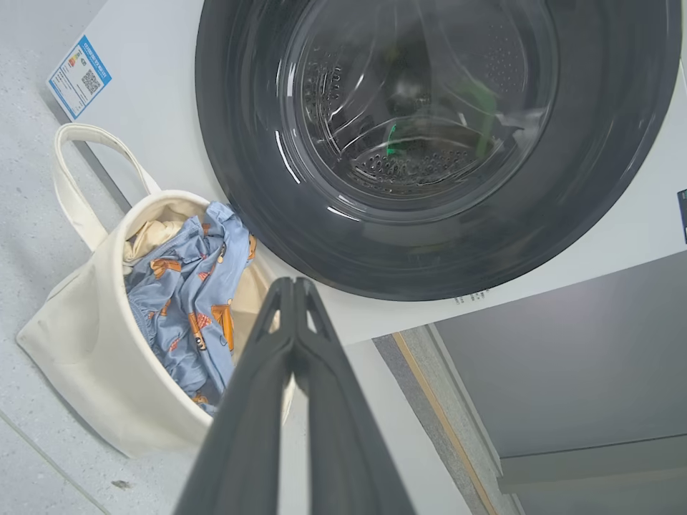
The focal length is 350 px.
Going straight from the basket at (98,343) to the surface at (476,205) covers 46 cm.
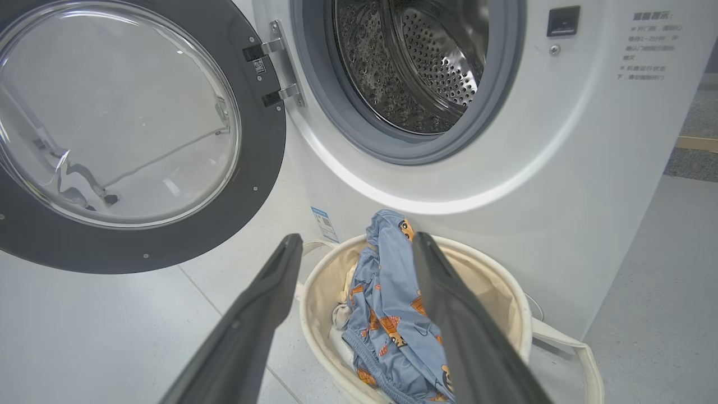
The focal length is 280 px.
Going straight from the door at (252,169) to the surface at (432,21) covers 51 cm.
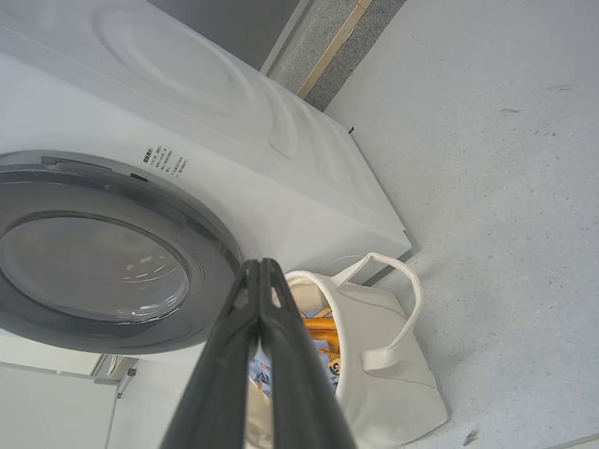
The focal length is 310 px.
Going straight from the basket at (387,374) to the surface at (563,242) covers 29 cm.
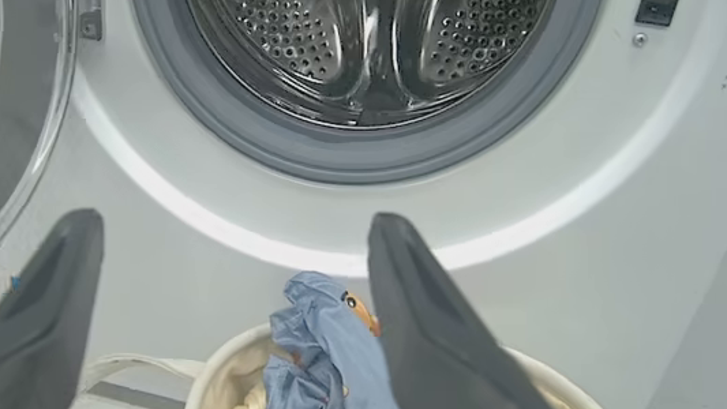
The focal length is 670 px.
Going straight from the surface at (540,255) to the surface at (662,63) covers 16 cm.
